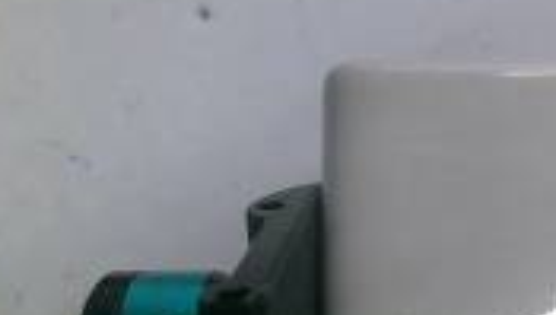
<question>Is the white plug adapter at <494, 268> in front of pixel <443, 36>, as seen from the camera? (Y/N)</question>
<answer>Y</answer>
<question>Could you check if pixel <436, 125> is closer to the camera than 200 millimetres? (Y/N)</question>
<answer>Y</answer>
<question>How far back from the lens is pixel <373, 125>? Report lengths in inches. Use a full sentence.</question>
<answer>From where the picture was taken, pixel <373, 125> is about 4 inches away.</answer>
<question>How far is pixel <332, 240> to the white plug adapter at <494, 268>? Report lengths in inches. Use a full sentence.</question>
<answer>The straight-line distance between pixel <332, 240> and the white plug adapter at <494, 268> is 1 inch.</answer>
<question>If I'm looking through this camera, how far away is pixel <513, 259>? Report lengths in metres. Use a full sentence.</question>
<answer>The z-distance from the camera to pixel <513, 259> is 0.09 metres.</answer>
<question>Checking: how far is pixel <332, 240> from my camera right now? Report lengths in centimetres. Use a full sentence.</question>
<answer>Pixel <332, 240> lies at roughly 10 centimetres from the camera.</answer>
